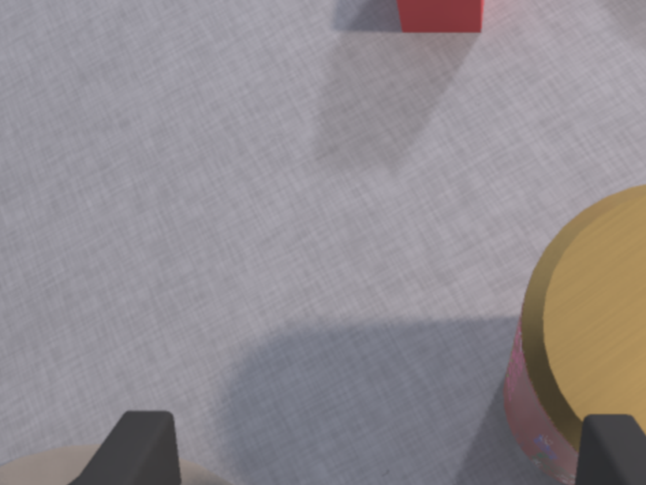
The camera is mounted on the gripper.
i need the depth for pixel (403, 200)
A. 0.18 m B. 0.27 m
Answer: B
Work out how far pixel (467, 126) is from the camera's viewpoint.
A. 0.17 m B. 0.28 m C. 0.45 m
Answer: B
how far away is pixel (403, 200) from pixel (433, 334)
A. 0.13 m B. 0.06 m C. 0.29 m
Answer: B
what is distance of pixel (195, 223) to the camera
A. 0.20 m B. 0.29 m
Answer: B
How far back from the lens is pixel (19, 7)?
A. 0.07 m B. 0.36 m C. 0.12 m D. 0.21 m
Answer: B
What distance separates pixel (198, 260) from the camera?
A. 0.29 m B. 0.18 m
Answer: A
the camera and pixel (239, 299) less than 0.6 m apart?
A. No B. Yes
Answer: B
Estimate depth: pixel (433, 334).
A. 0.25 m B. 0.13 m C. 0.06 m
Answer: A
